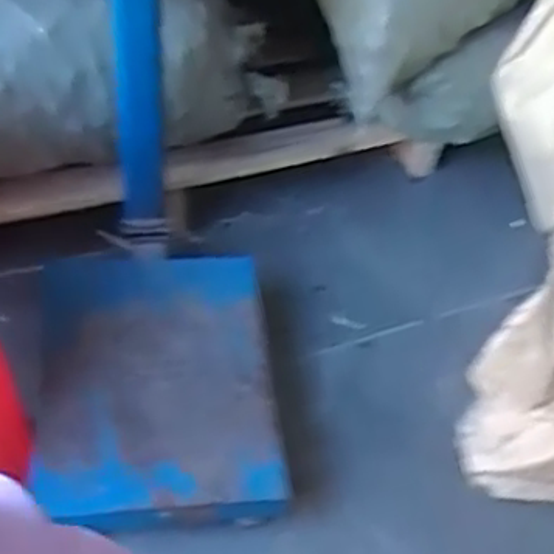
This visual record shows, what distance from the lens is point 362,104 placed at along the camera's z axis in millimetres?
1619

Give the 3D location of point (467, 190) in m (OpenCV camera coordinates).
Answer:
(0.377, -0.171, 1.783)

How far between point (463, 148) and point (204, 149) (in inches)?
20.90

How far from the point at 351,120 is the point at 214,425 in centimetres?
69.3

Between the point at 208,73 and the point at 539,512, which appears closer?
the point at 539,512

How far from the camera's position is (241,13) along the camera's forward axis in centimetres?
163.5

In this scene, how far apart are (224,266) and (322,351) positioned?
21.7 cm

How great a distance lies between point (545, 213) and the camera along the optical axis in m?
1.45

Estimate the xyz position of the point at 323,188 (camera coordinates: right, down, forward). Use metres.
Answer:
(0.089, -0.170, 1.736)

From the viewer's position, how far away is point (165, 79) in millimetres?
1379

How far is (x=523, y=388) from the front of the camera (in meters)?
1.22

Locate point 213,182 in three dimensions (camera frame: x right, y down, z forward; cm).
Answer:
(-11.3, -16.8, 160.3)

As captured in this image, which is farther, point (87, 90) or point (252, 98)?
point (252, 98)

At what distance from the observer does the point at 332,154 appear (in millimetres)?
1662

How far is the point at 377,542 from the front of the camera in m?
1.22

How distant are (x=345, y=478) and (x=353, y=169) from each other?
0.71m

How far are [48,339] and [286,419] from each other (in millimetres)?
400

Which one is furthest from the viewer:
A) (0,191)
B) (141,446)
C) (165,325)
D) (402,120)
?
(402,120)

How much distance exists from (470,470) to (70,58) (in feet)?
2.73

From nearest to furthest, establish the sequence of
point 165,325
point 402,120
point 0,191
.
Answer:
point 165,325 < point 0,191 < point 402,120

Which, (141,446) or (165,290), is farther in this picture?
(165,290)

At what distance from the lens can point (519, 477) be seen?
1.26 metres

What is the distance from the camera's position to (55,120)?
4.328 ft
